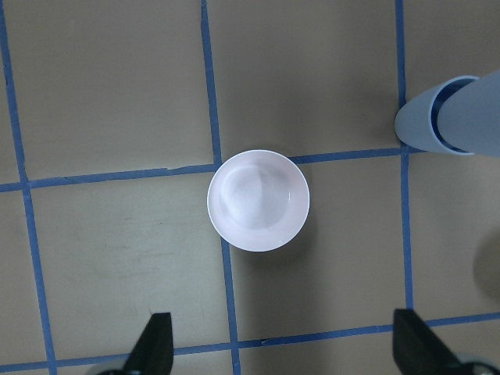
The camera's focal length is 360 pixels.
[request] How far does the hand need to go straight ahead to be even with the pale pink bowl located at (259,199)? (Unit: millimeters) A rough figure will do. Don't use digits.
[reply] three hundred six millimetres
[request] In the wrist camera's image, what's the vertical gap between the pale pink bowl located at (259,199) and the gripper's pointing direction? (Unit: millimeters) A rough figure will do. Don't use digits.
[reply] nine millimetres up
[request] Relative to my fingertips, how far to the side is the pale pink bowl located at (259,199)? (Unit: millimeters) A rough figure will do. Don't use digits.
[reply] five millimetres to the left
